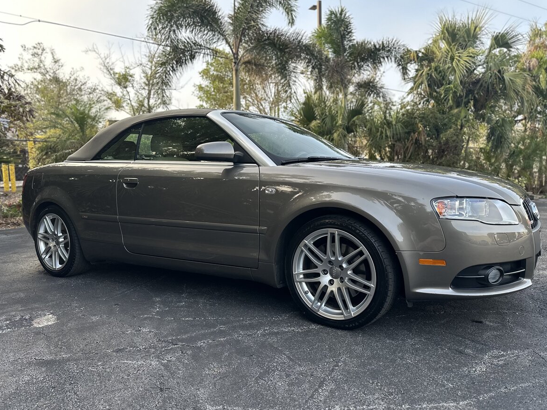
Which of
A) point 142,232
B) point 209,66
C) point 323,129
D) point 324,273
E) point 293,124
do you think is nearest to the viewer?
point 324,273

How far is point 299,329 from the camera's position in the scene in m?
3.00

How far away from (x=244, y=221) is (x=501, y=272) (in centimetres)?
172

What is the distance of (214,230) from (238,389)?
4.60 feet

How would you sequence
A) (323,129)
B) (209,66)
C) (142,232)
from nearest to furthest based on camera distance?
(142,232) < (323,129) < (209,66)

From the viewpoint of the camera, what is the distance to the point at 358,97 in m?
12.4

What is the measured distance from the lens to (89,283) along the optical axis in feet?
14.1

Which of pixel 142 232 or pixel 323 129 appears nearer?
pixel 142 232

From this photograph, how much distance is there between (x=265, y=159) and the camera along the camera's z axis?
3332mm

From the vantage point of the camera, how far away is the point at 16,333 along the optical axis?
120 inches

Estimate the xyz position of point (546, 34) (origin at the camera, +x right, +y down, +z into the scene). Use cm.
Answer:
(1506, -942, 2478)

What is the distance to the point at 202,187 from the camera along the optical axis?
3469 millimetres

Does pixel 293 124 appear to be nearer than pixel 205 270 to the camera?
No

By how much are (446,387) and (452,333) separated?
0.75m

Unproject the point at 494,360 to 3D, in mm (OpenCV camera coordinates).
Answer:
(1234, 870, 2494)

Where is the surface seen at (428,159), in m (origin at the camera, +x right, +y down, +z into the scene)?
(3.91, -1.15, 11.35)

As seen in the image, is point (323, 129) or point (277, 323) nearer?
point (277, 323)

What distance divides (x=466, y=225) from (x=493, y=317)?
3.07 ft

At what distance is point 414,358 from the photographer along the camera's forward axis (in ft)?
8.34

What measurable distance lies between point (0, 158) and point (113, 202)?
5.96 m

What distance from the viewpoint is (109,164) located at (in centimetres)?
413

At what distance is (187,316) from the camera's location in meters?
3.31

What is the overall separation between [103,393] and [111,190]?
84.0 inches
